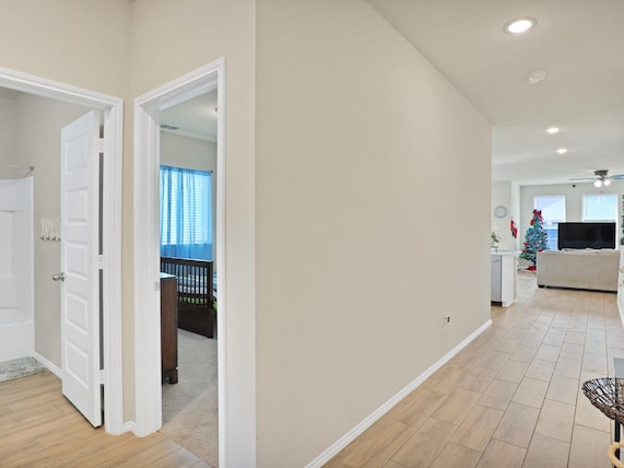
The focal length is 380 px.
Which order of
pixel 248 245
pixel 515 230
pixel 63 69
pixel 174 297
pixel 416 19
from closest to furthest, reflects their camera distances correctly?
pixel 248 245, pixel 63 69, pixel 416 19, pixel 174 297, pixel 515 230

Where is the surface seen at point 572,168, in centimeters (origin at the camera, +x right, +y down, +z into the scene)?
(602, -150, 883)

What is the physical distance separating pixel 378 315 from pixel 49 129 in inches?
124

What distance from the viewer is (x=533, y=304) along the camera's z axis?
628cm

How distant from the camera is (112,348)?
232 centimetres

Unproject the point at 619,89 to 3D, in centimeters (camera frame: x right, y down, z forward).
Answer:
(298, -140, 370)

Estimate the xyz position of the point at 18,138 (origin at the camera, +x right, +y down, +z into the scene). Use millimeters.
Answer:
(-2940, -956, 3845)

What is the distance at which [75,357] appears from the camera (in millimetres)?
2611

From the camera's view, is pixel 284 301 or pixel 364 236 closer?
pixel 284 301

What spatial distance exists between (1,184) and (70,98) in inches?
102

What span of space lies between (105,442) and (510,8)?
3.59 metres

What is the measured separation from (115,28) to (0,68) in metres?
0.71

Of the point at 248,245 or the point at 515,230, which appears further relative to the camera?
the point at 515,230

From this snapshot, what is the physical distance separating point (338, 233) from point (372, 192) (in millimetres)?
457

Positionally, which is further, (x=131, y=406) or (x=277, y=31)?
(x=131, y=406)

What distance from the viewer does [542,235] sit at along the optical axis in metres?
11.4

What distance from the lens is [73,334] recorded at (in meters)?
2.64

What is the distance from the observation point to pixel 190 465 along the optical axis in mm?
2069

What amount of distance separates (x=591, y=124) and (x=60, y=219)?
6.16 m

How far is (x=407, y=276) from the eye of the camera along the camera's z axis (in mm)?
2862

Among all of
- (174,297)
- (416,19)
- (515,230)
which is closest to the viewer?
(416,19)

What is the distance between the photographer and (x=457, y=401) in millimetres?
2769

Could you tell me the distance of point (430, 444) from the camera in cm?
223
